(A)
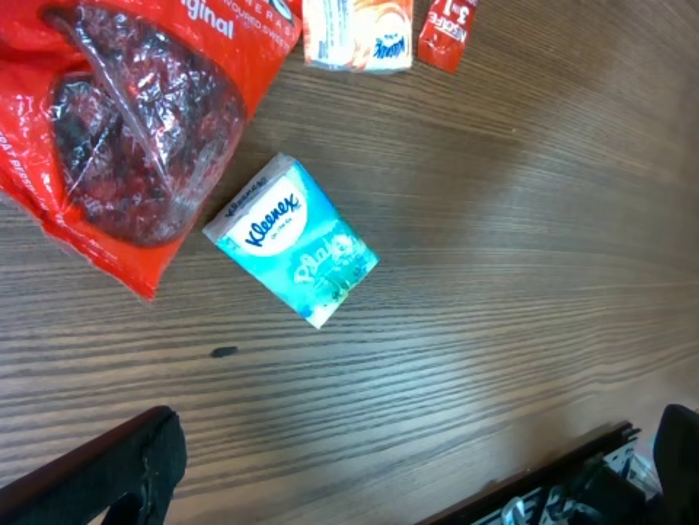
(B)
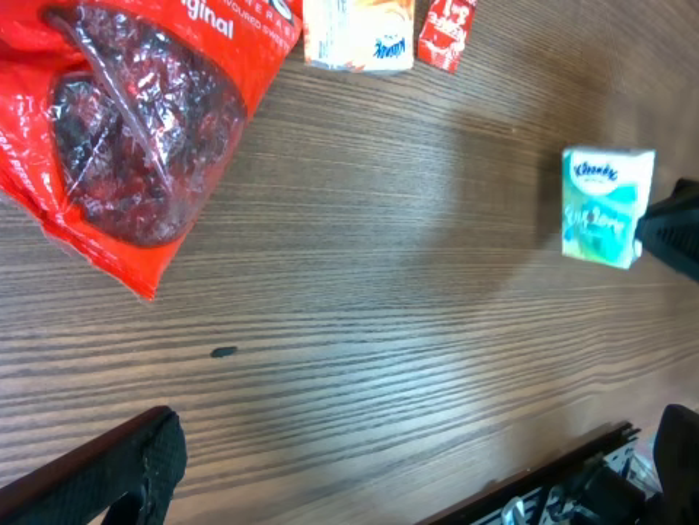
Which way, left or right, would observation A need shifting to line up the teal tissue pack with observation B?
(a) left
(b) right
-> b
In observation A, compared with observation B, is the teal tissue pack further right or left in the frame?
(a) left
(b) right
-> a
